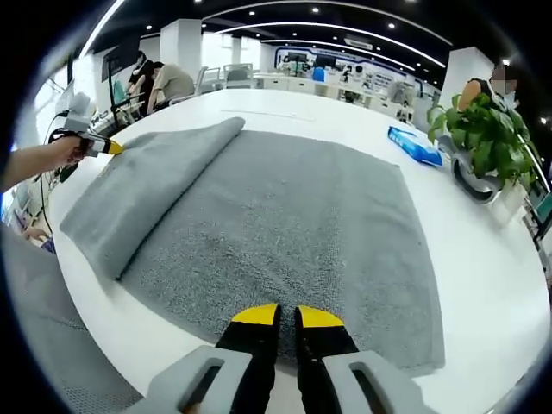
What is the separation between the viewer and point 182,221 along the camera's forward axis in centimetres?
16.2

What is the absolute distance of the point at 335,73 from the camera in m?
2.158

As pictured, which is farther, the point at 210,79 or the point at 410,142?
the point at 210,79

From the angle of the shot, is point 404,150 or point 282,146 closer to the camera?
point 282,146

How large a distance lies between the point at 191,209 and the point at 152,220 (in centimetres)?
4.4

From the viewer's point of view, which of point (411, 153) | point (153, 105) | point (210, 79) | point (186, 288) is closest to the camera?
point (186, 288)

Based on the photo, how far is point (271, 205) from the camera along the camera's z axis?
7.30 inches

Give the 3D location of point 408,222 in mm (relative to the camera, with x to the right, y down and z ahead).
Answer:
(154, 3, 187)

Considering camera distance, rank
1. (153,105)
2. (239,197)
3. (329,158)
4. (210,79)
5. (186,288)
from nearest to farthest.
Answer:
(186,288), (239,197), (329,158), (153,105), (210,79)

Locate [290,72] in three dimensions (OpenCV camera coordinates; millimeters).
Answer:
(191, -4007, 3713)

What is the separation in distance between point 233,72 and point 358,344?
3.042 m

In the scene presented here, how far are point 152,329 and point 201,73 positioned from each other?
248.5 cm

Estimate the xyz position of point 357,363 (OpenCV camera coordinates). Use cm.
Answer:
(2.9, 5.6, 5.0)

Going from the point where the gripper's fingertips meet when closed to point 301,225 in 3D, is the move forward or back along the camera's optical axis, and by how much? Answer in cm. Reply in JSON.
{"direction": "forward", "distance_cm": 4.2}

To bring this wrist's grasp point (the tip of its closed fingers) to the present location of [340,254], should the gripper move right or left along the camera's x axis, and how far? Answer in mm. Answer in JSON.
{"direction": "right", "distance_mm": 38}

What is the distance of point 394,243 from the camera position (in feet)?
0.532

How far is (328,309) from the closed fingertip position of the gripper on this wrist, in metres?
0.025

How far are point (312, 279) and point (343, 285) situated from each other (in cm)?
2.5

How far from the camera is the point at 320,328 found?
3.10 inches

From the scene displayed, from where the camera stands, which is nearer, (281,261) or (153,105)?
(281,261)

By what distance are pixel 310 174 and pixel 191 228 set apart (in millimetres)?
158

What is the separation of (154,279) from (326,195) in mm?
194

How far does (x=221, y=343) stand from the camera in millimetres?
64

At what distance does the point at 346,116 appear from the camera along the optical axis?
0.522 m

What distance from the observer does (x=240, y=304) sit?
11.4 cm

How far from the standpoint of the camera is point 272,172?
22.8 cm

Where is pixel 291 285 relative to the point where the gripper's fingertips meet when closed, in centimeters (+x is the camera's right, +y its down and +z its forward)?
(-0.5, -0.8, 0.0)
